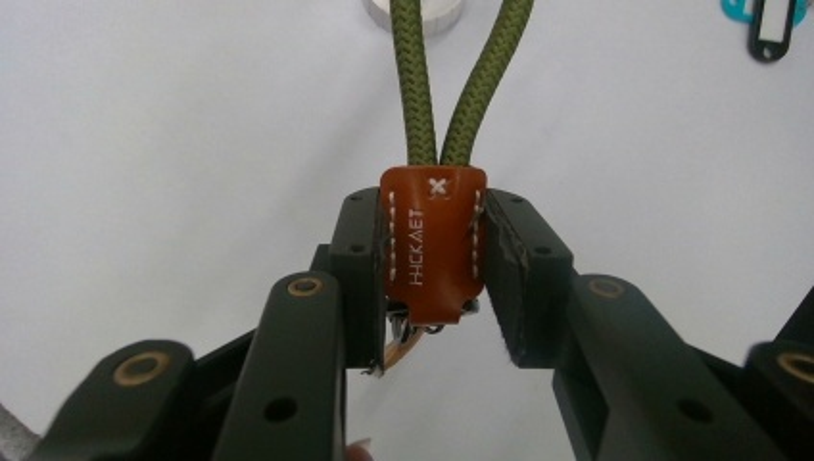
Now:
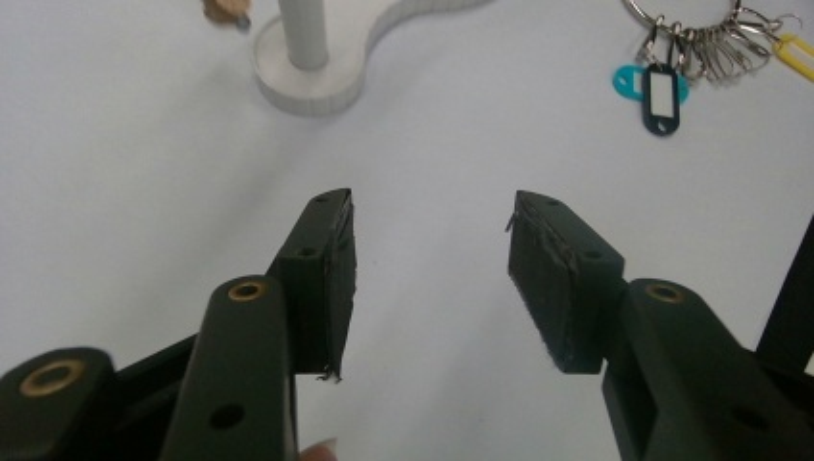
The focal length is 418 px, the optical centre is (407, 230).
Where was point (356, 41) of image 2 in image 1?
out of view
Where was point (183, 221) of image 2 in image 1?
[304, 137]
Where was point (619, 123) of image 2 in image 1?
[720, 49]
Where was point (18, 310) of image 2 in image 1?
[180, 207]
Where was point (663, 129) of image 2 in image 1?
[768, 55]
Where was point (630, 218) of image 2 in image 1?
[717, 148]
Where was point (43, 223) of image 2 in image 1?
[189, 135]
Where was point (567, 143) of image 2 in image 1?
[662, 69]
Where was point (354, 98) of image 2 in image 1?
[455, 20]
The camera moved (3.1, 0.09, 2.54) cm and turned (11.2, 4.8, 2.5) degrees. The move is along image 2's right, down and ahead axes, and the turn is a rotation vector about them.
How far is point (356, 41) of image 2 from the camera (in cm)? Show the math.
In image 1: out of view, so can't triangulate
Depth ≈ 22.4 cm
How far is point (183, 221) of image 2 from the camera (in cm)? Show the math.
In image 1: (304, 137)
Lens distortion: small
Without the rotation = (304, 137) rotated by (-11.2, -4.8, -2.5) degrees = (267, 224)
Shift in x = 267 - 183 = 84 px
Pixels from centre = 267 - 407 = -140 px
Depth = (focal length * move right - pixels from centre * move ahead) / shift = (418 * 3.1 - (-140) * 2.54) / 84 = (1295.8 - (-355.6)) / 84 = 1651.4 / 84 = 19.7 cm
